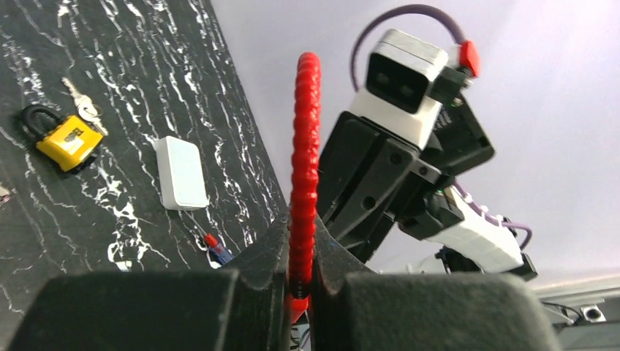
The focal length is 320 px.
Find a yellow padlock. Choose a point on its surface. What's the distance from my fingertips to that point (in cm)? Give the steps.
Where the fingertips would meet: pixel (299, 216), depth ≈ 14.9 cm
Yellow padlock: pixel (69, 142), depth ≈ 30.6 cm
Forward = object depth - fingertip depth = 30.6 - 14.9 = 15.7 cm
Right of the fingertips ≈ -22.7 cm
Down from the fingertips ≈ -5.3 cm
Total distance = √(forward² + right² + down²) = √(15.7² + (-22.7)² + (-5.3)²) = 28.1 cm
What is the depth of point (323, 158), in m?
0.222
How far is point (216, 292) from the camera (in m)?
0.033
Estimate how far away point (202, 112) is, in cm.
60.1
